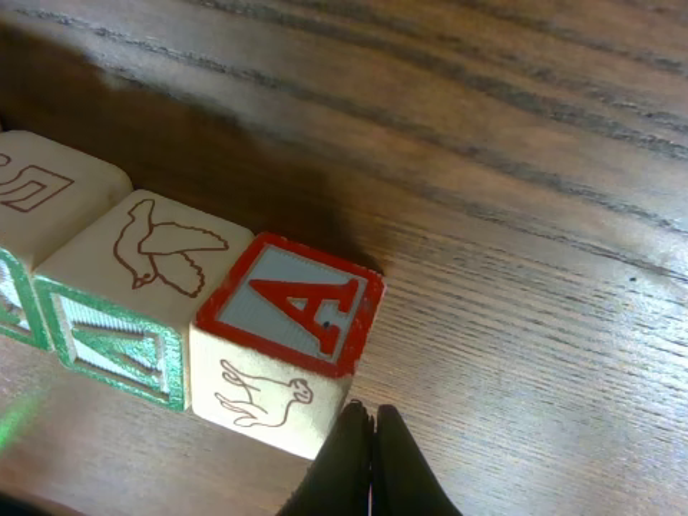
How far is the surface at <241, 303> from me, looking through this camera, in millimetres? 85 millimetres
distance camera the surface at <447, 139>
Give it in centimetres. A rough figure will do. 8 centimetres
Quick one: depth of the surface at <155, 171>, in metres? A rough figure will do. 0.10 metres
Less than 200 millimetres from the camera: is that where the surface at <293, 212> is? yes
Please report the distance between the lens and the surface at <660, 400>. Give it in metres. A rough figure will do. 0.10 metres
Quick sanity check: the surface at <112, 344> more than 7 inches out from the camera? no
